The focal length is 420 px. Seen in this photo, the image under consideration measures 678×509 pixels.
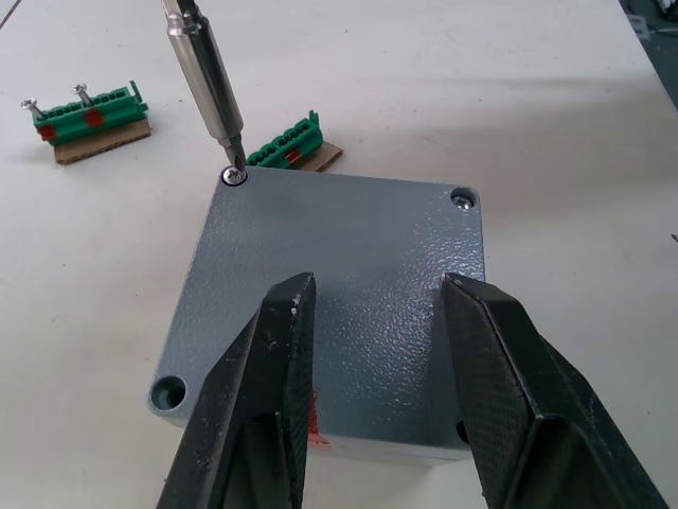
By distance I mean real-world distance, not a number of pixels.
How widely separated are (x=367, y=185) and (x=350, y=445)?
0.069m

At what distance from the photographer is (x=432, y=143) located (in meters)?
0.209

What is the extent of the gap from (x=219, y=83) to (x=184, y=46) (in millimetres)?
12

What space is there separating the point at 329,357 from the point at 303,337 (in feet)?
0.053

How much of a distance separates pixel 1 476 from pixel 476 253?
0.544 ft

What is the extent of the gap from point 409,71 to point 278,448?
224 mm

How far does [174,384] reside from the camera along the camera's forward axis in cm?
9.5

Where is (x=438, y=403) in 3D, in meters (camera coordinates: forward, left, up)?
(0.089, -0.021, -0.032)

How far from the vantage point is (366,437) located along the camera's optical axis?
89 millimetres

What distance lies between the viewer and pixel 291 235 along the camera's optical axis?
0.109m

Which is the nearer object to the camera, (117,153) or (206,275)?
(206,275)

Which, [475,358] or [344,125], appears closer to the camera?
[475,358]

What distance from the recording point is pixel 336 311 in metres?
0.100

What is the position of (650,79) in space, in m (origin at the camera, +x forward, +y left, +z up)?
(0.237, -0.177, 0.099)

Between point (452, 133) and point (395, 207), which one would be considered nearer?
point (395, 207)

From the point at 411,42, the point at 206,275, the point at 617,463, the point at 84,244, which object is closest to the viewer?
the point at 617,463

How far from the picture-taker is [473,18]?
26.2 centimetres

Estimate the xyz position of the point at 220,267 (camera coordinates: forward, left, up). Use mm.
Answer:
(106, 30, -4)

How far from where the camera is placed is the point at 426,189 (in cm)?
11.9

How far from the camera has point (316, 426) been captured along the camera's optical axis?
0.090 meters

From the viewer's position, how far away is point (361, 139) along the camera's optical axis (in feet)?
0.690

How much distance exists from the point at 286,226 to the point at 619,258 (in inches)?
5.80

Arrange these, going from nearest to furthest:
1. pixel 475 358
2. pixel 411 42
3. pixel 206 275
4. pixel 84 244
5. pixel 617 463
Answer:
1. pixel 617 463
2. pixel 475 358
3. pixel 206 275
4. pixel 84 244
5. pixel 411 42
